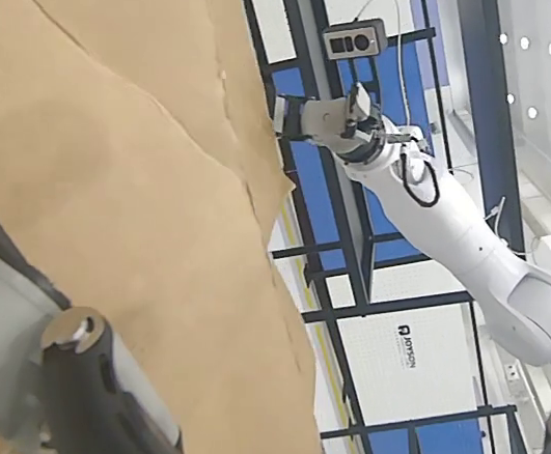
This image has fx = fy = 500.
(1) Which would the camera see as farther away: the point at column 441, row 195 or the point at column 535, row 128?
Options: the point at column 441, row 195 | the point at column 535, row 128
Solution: the point at column 535, row 128
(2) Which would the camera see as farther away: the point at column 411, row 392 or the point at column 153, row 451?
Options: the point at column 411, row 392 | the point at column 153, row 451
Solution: the point at column 411, row 392
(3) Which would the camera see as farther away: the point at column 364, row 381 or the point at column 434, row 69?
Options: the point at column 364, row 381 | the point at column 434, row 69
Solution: the point at column 364, row 381
